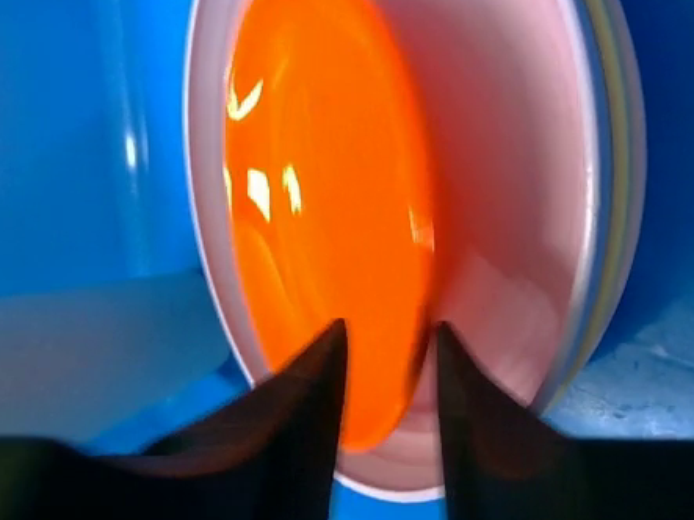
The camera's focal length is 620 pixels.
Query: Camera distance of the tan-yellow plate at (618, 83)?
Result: About 11.2 centimeters.
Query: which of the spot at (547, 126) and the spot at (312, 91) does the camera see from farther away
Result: The spot at (312, 91) is farther.
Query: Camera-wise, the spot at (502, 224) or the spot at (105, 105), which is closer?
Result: The spot at (502, 224), by the look of it.
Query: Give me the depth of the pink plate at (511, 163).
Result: About 15.5 centimeters from the camera.
